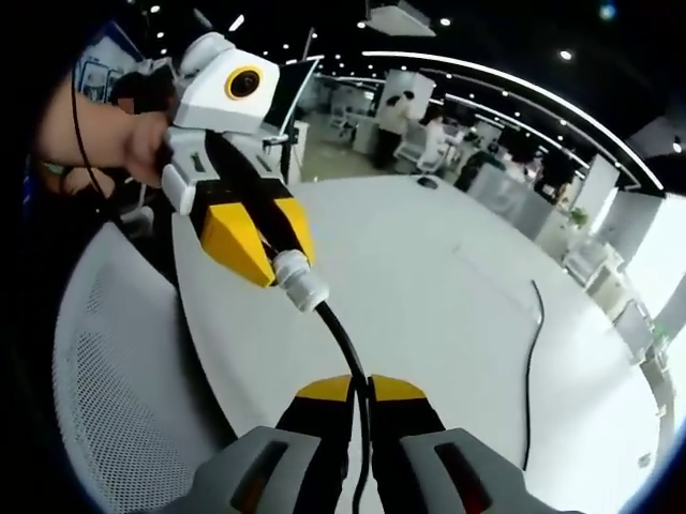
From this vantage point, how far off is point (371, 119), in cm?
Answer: ~328.6 cm
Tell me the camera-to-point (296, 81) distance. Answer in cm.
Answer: ~43.3 cm
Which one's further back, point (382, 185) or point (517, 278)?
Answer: Point (382, 185)
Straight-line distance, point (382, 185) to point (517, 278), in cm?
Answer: ~54.9 cm
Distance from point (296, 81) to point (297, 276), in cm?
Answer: ~59.9 cm
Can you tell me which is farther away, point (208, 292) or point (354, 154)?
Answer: Point (354, 154)
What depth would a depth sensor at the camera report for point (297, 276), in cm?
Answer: ~10.4 cm
